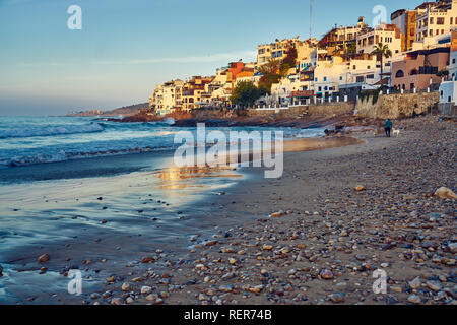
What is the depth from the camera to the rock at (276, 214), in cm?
816.4
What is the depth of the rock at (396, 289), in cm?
407.6
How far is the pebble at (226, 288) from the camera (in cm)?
448.4
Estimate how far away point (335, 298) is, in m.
4.004
